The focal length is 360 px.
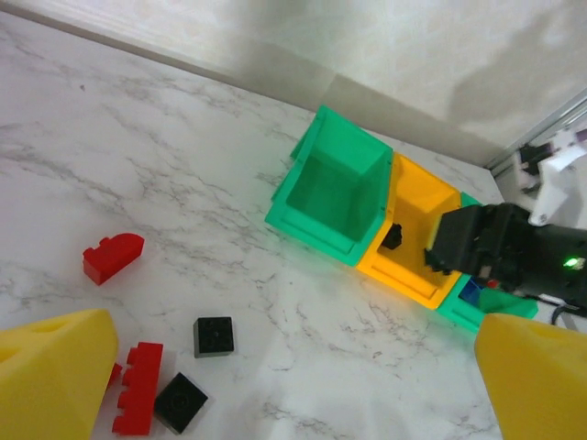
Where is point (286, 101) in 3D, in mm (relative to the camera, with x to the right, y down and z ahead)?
(-10, -198, 607)

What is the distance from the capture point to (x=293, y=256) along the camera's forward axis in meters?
0.428

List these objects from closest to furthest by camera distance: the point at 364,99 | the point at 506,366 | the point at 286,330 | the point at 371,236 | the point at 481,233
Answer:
1. the point at 506,366
2. the point at 481,233
3. the point at 286,330
4. the point at 371,236
5. the point at 364,99

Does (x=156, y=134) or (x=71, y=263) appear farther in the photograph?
(x=156, y=134)

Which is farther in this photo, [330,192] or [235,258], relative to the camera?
[330,192]

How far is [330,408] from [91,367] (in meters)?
0.321

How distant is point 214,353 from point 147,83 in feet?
1.163

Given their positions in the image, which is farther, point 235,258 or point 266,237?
point 266,237

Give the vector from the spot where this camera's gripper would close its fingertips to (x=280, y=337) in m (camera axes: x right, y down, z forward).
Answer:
(-0.013, 0.092, 0.271)

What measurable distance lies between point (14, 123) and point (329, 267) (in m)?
0.373

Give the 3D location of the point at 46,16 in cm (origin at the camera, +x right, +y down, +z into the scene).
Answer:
(-31.4, -25.7, 45.4)

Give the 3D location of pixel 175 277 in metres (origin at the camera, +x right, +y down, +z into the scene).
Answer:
(-0.114, 0.058, 0.351)

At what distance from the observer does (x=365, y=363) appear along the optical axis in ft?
1.297

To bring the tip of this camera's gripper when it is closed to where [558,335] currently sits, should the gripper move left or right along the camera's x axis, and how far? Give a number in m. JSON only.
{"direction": "right", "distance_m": 0.060}

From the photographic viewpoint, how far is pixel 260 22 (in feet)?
1.599

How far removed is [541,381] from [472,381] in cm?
44.7

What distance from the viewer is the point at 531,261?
26.2cm

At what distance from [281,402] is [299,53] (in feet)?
1.526

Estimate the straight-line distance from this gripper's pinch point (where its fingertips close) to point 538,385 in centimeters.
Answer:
5.6

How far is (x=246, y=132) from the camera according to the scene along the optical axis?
0.503 metres

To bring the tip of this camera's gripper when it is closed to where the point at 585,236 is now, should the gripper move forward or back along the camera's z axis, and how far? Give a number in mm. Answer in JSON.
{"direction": "forward", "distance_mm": 146}

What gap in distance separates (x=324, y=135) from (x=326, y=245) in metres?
0.173

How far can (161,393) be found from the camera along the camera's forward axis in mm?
274

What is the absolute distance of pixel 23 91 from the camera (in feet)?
1.256

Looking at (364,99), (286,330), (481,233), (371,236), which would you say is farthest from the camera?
(364,99)

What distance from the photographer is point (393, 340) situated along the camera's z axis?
16.85 inches

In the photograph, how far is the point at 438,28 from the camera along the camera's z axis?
519 millimetres
